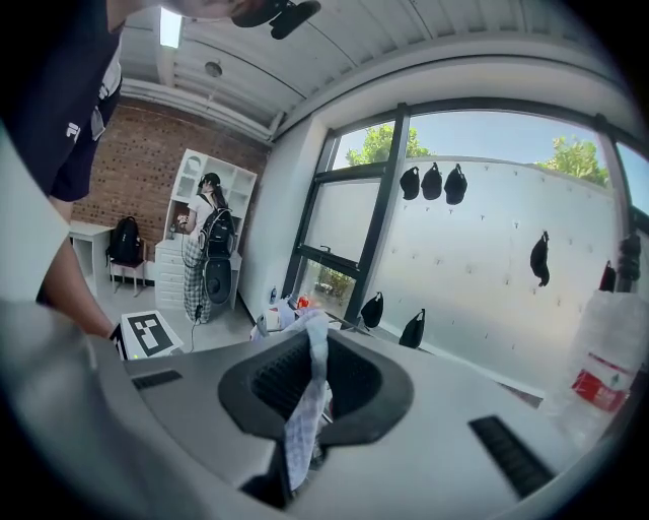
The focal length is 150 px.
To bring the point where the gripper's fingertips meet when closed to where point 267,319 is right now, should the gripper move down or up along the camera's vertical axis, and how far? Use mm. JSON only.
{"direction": "down", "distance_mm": 232}

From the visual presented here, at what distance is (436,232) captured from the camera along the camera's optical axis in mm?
814

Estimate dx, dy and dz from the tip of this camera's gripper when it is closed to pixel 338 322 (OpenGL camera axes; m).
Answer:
(0.087, -0.285, -0.648)

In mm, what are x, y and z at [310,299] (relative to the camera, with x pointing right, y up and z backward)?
(-125, -443, -1579)

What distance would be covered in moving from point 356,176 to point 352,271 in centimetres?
82.3

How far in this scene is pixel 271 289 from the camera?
1661mm

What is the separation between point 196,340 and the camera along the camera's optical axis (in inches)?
43.73

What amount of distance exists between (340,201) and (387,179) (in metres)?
0.50

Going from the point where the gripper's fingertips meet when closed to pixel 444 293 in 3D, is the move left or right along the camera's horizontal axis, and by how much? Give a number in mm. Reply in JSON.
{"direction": "right", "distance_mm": 712}

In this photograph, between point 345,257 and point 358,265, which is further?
point 345,257

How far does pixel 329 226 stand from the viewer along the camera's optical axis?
1.44 meters

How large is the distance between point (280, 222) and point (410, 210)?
1.20 meters

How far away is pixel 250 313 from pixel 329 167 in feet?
6.60

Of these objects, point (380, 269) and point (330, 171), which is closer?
point (380, 269)

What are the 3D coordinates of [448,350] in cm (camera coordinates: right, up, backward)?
(72.8, -54.3, -65.8)

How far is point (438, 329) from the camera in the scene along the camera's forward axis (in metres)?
0.73

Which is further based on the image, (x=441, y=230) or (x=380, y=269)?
(x=380, y=269)

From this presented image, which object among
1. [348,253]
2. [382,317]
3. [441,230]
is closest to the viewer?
[441,230]

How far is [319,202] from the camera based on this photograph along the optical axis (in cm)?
159.4

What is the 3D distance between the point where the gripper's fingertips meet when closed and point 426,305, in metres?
0.97

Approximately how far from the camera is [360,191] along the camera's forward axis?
4.014 ft

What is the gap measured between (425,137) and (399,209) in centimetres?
63.8

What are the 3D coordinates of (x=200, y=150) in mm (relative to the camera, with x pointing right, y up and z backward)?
(-1661, 1439, -1507)

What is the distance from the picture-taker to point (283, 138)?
1.93m

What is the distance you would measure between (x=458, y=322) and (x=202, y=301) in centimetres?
209.0

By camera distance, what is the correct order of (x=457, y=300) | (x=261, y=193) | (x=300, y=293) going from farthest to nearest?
(x=261, y=193) > (x=300, y=293) > (x=457, y=300)

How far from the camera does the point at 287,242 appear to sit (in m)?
1.66
